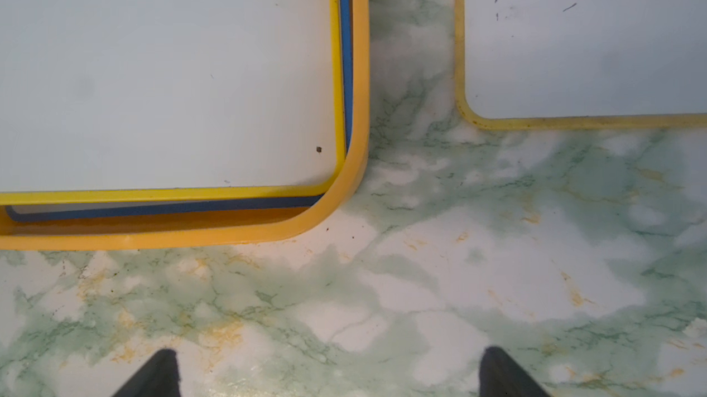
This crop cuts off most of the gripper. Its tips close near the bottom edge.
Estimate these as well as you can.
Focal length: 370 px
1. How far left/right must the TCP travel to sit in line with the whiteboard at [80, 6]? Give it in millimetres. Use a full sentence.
Taken left-right from the claw, the whiteboard at [80, 6] is located 118 mm to the left.
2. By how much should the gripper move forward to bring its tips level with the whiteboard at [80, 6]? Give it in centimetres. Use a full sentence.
The axial distance from the jaws to the whiteboard at [80, 6] is 13 cm.
